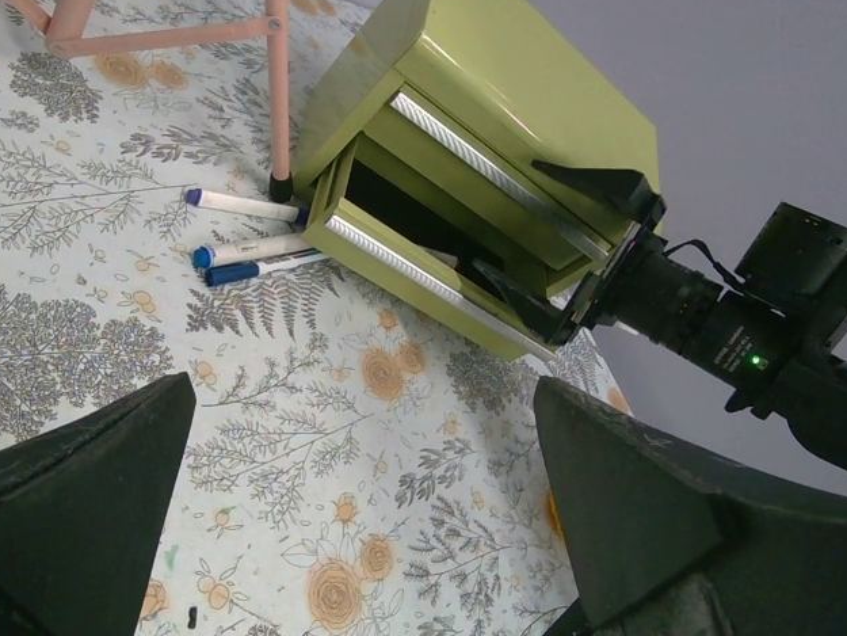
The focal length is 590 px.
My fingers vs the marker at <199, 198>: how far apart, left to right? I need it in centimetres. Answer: It's 12.2 centimetres left.
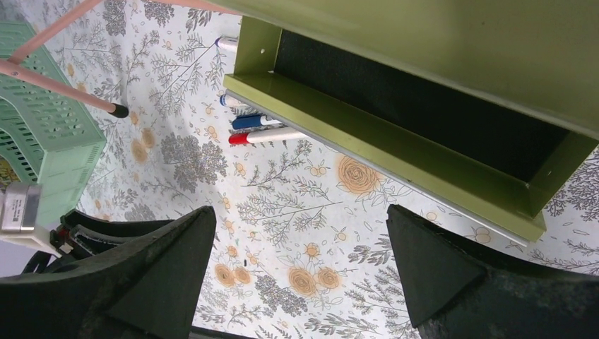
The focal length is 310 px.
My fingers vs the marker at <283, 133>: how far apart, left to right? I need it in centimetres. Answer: It's 1.9 centimetres left.
